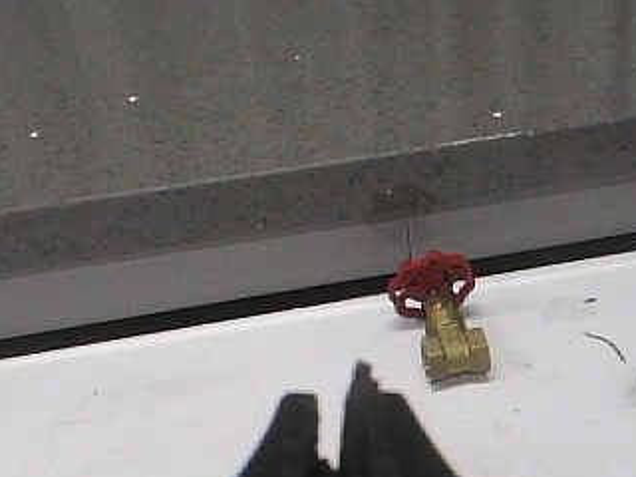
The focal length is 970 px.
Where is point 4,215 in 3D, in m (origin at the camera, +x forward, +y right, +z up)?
(0.560, -0.177, 0.013)

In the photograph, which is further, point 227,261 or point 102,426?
point 227,261

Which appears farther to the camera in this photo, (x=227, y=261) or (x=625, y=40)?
(x=625, y=40)

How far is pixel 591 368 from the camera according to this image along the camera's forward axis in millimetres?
528

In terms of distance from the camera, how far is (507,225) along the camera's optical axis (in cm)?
60.7

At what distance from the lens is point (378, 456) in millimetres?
102

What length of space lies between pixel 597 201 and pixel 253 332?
0.229 metres

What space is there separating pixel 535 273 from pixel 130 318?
257 millimetres

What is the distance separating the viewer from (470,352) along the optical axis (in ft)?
1.696

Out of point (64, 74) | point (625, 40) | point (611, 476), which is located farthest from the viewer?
point (64, 74)

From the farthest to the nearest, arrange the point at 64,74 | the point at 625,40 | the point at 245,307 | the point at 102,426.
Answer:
the point at 64,74
the point at 625,40
the point at 245,307
the point at 102,426

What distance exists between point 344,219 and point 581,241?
15.7 centimetres

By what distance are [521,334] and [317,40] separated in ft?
1.044

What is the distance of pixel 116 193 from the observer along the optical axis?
0.564 m

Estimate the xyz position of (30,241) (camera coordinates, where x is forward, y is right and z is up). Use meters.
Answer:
(0.570, -0.166, -0.002)

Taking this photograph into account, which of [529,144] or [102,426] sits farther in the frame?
[529,144]

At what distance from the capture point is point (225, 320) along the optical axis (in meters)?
0.610

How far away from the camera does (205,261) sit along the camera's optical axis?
594 millimetres

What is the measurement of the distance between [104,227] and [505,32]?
34.4cm

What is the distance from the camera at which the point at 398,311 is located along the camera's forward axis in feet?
1.880

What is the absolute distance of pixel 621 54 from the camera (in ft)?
2.193

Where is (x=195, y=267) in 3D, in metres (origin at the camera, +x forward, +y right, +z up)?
(0.595, -0.074, -0.018)

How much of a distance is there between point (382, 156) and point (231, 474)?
0.202 metres
